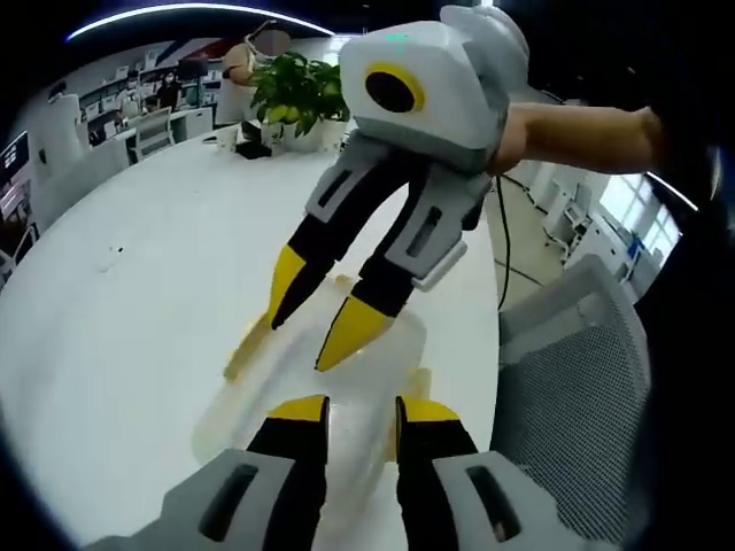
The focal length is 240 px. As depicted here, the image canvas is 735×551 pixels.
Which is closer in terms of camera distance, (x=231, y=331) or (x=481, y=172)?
(x=481, y=172)

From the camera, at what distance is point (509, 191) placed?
3822 millimetres

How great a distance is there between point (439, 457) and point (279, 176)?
22.14 inches

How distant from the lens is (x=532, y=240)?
248.6cm

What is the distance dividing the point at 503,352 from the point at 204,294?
0.409 meters

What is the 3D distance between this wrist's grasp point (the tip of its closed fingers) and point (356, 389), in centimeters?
9.4

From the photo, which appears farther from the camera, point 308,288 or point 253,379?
point 253,379

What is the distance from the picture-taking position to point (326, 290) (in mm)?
280

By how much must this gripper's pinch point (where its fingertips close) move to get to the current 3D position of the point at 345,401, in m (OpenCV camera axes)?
(-0.014, 0.053, 0.073)

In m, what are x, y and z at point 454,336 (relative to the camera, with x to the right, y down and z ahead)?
(0.108, 0.063, 0.270)

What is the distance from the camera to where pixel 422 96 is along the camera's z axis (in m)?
0.068

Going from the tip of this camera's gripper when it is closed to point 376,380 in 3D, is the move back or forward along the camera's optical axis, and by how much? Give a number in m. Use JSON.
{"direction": "forward", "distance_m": 0.093}

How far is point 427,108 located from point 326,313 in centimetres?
22.1

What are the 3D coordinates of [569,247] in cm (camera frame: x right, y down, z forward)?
(267.4, -47.9, 228.4)

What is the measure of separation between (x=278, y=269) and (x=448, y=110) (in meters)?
0.116

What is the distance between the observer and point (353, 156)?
126 millimetres

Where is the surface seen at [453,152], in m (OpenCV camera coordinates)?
(0.040, -0.058, 0.090)

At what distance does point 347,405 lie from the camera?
195mm

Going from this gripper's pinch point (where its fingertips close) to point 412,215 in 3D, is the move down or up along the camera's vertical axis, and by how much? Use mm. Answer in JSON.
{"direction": "up", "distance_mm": 84}

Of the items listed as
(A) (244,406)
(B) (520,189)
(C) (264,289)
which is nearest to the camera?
(A) (244,406)

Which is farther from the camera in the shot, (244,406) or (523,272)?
(523,272)

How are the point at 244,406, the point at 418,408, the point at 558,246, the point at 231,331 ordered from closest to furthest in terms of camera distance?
the point at 418,408 < the point at 244,406 < the point at 231,331 < the point at 558,246

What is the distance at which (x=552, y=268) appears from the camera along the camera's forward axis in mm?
2150

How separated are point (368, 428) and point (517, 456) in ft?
0.633

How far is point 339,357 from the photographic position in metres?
0.117

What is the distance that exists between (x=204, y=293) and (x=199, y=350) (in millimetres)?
76

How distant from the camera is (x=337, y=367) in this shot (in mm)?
219
